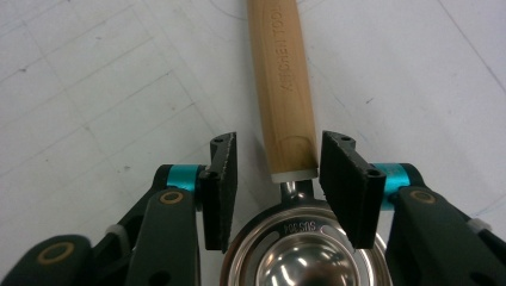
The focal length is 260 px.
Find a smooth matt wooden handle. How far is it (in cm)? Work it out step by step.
Location: (272, 14)
Endpoints: (258, 92), (308, 86)
Size in the image = √((308 - 258)² + (92 - 86)²) = 50 px
Real size ≈ 2.1 cm
Depth = focal length · real size / size in the image = 260 · 2.1 / 50 = 10.9 cm
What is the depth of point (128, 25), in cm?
12.3
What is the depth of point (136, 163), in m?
0.12
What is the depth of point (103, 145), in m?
0.12
